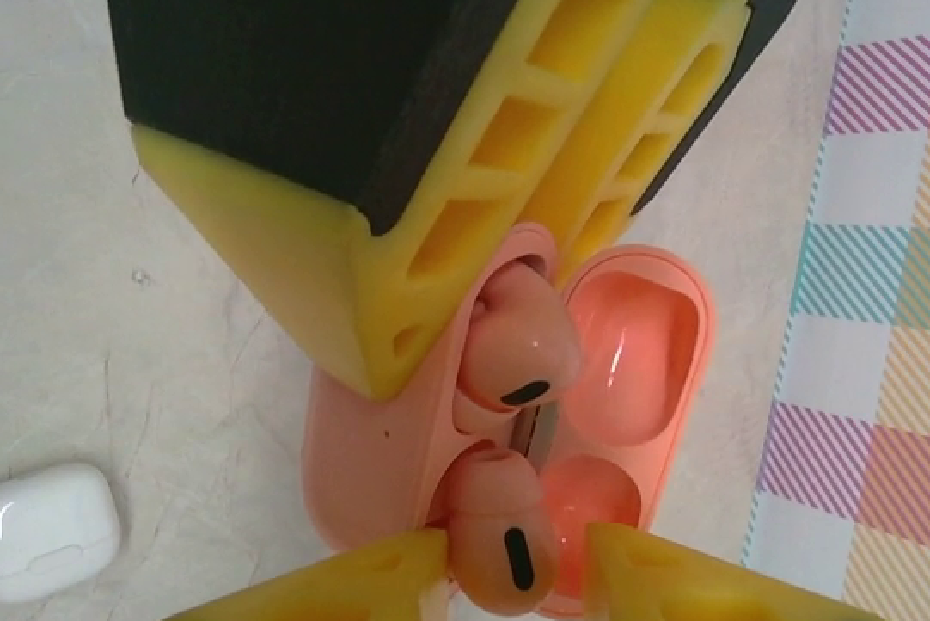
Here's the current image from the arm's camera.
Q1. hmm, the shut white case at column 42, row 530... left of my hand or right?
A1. left

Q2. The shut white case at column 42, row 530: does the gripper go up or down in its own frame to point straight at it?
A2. down

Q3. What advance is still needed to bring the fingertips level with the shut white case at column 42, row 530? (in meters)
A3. 0.113

